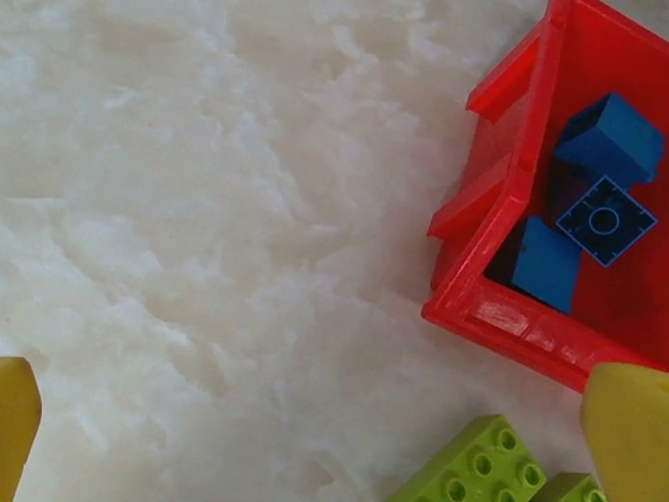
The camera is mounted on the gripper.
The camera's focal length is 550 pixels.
Query: Someone behind the camera has a finger on the lime green lego @ (484, 476). Should I tell them to slide it right or left to reach the blue lego @ (608, 141)?
Result: right
Query: To push the blue lego @ (608, 141) toward the lime green lego @ (484, 476), which side of the blue lego @ (608, 141) does my hand go on, left or right, from the camera's view?
Result: right
Query: If the camera rolled a full turn around its lens axis, which side of the image would the blue brick @ (535, 261) be on, right or left?
Result: right
